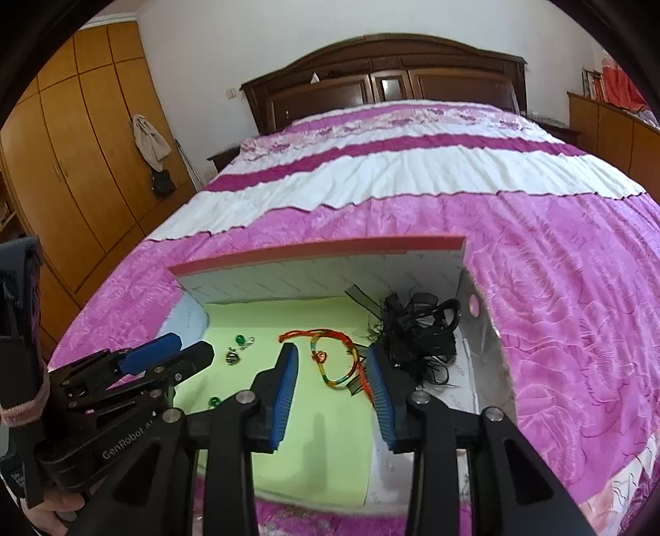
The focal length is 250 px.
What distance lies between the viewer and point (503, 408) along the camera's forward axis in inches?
4.10

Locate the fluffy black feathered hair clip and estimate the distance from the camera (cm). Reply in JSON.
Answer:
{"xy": [417, 338], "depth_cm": 15.5}

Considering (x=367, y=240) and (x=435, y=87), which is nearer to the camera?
(x=367, y=240)

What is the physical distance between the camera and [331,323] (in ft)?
0.736

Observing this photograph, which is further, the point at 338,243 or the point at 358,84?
the point at 358,84

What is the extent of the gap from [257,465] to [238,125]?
2157 mm

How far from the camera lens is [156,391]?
0.090m

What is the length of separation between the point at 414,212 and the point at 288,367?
0.953 ft

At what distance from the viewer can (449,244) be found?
5.93 inches

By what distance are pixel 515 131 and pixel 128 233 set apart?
7.894 feet

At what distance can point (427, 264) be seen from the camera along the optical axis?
0.168 metres

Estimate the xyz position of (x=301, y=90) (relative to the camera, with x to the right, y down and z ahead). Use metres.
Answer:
(-0.195, -1.320, 1.317)

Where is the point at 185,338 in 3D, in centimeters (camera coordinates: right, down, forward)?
(-15.7, 5.6, 23.8)

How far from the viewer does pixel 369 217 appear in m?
0.339

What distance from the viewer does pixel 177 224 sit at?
0.577 m

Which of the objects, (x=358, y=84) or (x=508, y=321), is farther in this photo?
(x=358, y=84)

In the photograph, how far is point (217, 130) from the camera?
166.0 centimetres

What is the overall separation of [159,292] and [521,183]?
65.8 cm
